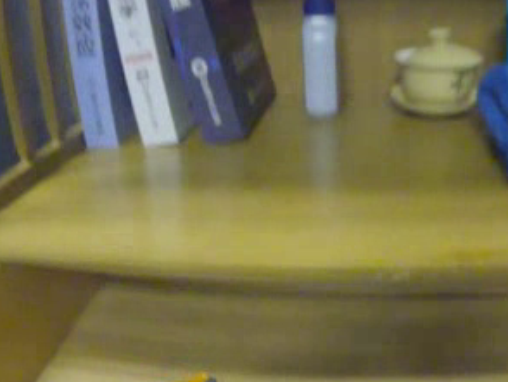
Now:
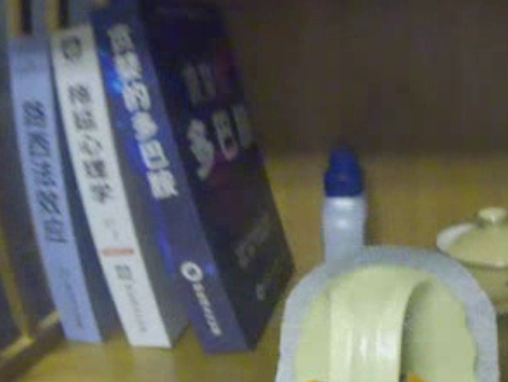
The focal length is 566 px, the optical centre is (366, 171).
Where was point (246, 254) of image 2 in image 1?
[241, 64]
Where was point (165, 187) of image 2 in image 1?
[181, 0]
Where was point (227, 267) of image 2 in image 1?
[227, 68]
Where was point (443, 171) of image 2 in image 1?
[401, 9]
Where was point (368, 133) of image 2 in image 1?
out of view
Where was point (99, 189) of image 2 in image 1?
[126, 8]
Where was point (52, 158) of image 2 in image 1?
out of view
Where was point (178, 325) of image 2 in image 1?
[185, 121]
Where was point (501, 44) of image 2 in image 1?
out of view
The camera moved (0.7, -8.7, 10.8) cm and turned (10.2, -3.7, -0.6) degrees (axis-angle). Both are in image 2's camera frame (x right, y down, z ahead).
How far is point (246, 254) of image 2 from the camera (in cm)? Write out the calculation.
In image 1: (241, 64)
Lens distortion: too large to triangulate
Depth by eye ≈ 39.4 cm
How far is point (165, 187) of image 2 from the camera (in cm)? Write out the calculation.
In image 1: (181, 0)
Lens distortion: too large to triangulate
Depth by eye ≈ 32.8 cm
